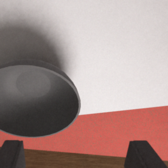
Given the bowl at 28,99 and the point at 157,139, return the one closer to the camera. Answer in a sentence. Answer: Depth-wise, of the bowl at 28,99 and the point at 157,139, the nearer is the bowl at 28,99.
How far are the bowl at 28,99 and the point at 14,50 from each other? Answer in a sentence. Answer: The 3D distance between the bowl at 28,99 and the point at 14,50 comes to 3.7 inches.
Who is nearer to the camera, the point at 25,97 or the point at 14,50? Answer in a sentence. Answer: Measured from the camera, the closer of the point at 25,97 and the point at 14,50 is the point at 14,50.
